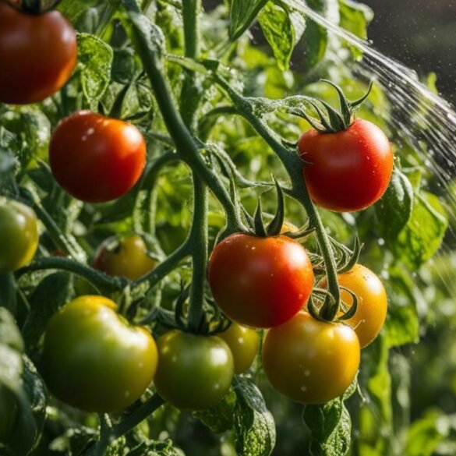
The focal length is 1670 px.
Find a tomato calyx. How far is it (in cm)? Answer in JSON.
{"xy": [331, 113], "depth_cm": 99.0}
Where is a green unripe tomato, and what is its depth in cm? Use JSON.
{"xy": [97, 356], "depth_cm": 90.0}
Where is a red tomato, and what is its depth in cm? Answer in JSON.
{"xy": [259, 279], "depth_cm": 91.9}
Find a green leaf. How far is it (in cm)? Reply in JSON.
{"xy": [422, 231], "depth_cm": 125.8}
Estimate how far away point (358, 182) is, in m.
0.967
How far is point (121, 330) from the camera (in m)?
0.912
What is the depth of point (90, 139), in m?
0.942
